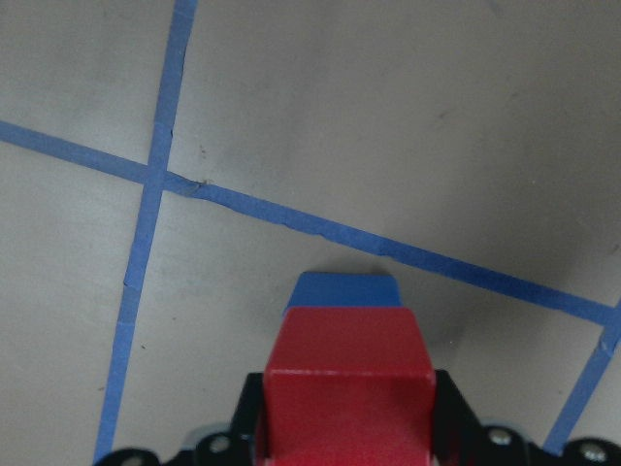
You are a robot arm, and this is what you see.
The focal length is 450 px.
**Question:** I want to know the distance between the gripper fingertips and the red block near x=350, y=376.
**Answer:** 1.1 in

